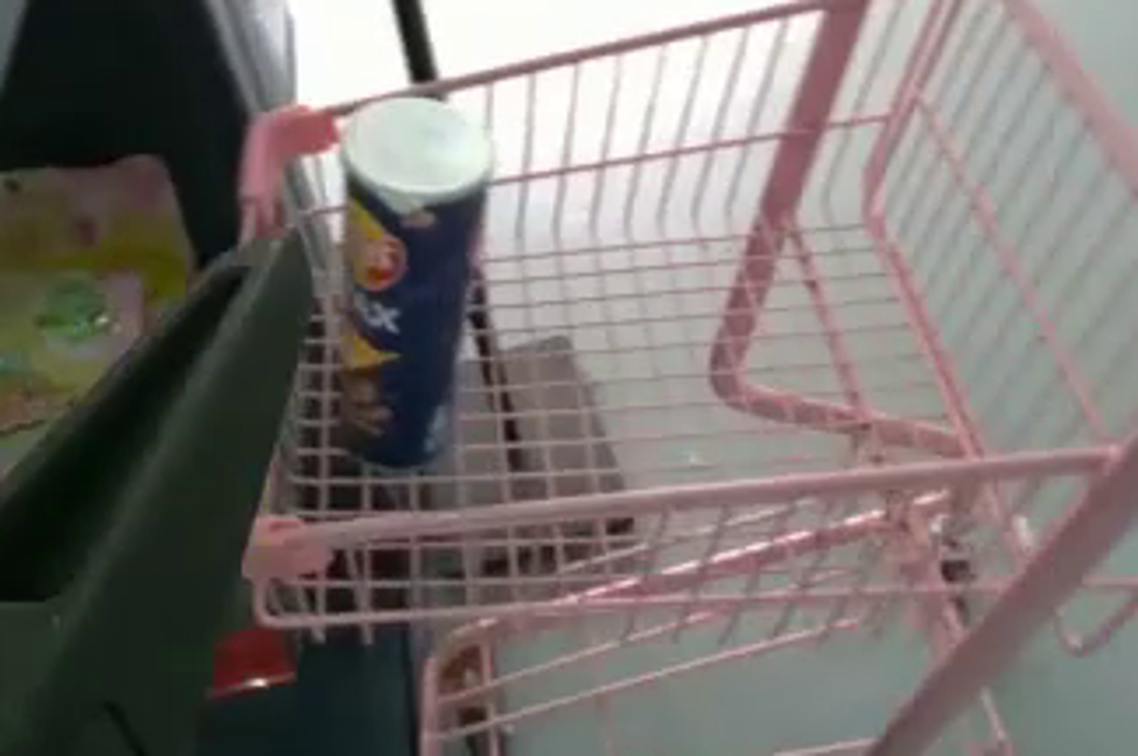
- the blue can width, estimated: 2 inches.
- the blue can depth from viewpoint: 21 inches.
